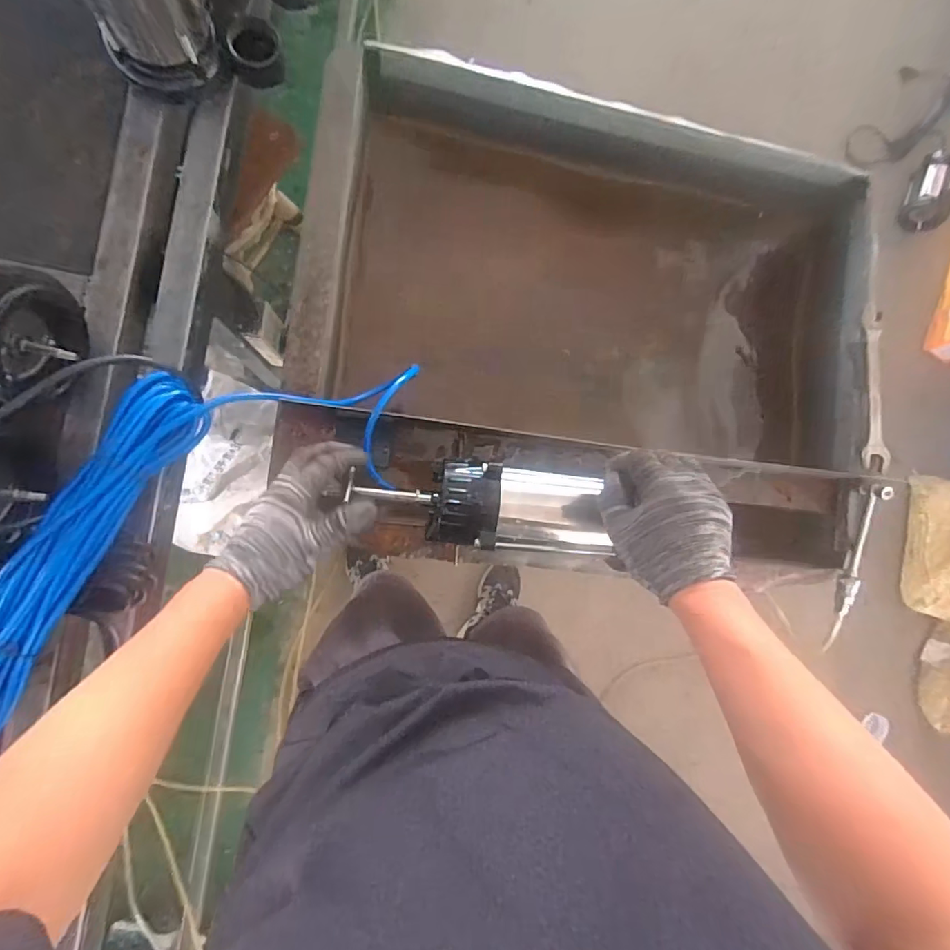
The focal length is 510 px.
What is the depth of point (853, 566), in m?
0.652
